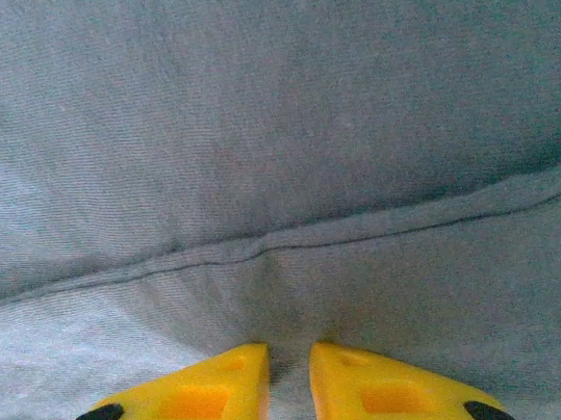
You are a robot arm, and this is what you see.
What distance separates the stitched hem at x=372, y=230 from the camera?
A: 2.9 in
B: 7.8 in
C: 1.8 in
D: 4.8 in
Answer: A
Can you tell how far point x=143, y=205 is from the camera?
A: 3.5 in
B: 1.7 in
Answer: A
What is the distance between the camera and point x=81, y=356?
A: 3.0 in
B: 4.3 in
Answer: B
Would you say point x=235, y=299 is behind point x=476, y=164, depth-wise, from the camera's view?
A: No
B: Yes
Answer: B
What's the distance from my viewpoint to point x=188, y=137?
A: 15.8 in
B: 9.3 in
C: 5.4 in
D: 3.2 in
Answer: D
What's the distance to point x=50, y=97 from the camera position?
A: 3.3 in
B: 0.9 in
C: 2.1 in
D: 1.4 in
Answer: A
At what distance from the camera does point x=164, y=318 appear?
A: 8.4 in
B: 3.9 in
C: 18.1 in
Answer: B
